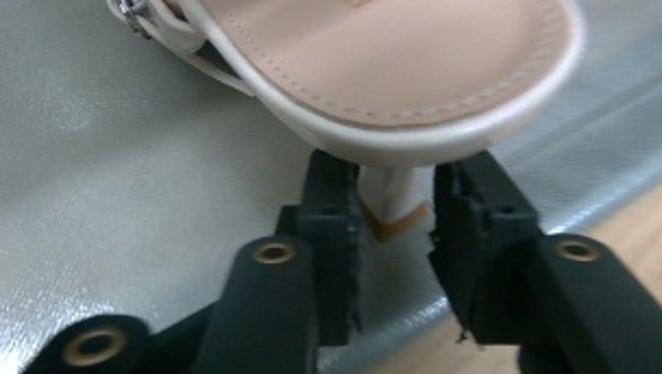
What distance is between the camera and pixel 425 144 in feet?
0.246

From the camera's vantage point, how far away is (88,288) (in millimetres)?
129

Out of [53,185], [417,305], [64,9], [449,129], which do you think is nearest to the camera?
[449,129]

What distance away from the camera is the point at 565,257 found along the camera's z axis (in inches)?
2.79

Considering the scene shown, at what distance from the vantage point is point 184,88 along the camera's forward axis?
15.7cm

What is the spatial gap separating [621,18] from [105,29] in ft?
0.593

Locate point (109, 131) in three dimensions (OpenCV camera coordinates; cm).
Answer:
(-6.8, -1.7, 15.1)

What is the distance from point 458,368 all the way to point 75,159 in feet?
0.411

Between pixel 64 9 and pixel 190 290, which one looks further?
pixel 64 9

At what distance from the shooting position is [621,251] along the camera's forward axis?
125mm

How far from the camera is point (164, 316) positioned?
0.124m

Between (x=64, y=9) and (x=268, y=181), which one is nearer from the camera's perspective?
(x=268, y=181)

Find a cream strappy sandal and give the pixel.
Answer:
(384, 33)

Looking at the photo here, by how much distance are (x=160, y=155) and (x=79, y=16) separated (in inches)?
2.69

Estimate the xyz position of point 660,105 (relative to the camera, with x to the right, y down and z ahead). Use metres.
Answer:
(0.105, -0.026, 0.142)

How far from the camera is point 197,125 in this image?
0.150 m

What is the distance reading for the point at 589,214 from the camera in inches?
5.05

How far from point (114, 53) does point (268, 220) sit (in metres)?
0.083
